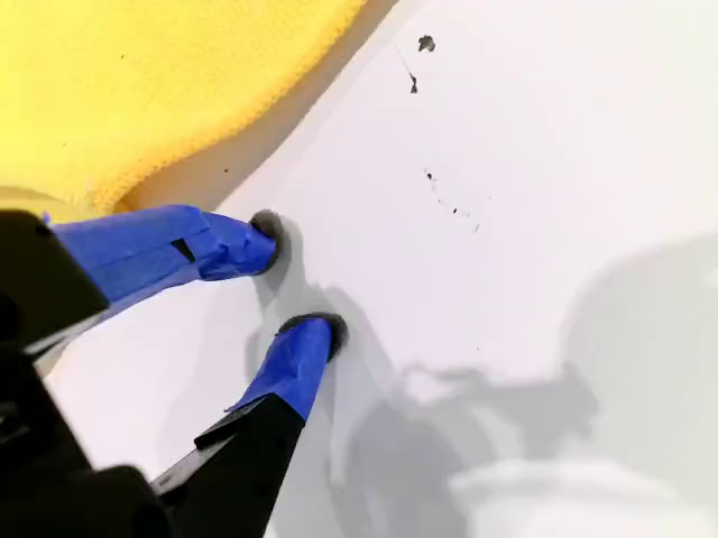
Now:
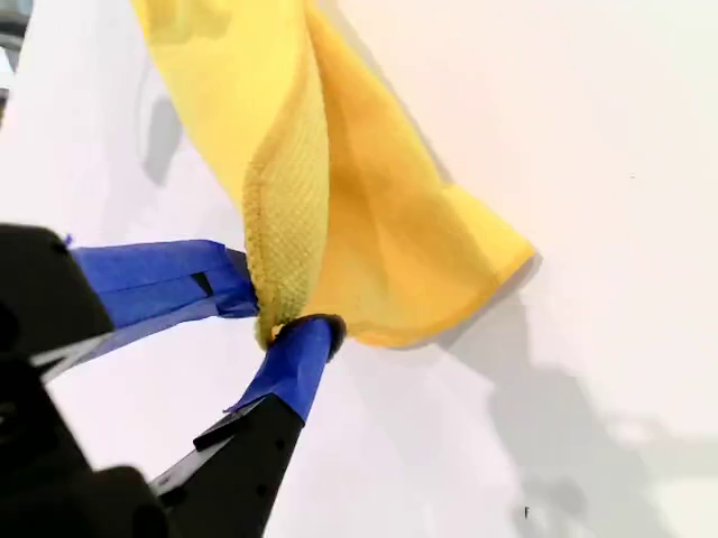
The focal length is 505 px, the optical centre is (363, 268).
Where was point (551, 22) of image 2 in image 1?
out of view
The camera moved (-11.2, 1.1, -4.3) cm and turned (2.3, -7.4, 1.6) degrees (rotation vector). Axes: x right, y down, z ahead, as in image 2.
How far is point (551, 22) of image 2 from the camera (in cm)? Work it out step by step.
In image 1: out of view, so can't triangulate
Depth ≈ 19.8 cm
